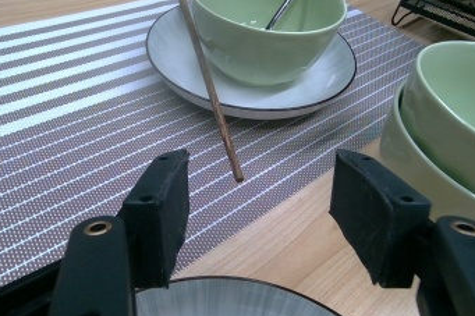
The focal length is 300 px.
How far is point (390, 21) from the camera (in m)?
0.42
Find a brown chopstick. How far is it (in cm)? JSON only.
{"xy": [236, 169], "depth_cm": 22.8}
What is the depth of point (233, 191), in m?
0.22
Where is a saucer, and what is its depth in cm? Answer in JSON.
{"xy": [289, 99], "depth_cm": 27.4}
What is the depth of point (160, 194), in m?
0.07
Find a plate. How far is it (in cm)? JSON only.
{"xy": [205, 298], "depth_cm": 14.0}
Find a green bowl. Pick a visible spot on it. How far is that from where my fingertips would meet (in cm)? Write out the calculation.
Where the fingertips would meet: at (257, 175), depth: about 11.4 cm
Green bowl: at (261, 56), depth: about 24.2 cm
Ahead = object depth - fingertip depth = 24.2 - 11.4 = 12.8 cm
Right of the fingertips: about 1.4 cm
Down from the fingertips: about -8.7 cm
Total distance = sqrt(ahead^2 + right^2 + down^2) = sqrt(12.8^2 + 1.4^2 + (-8.7)^2) = 15.5 cm
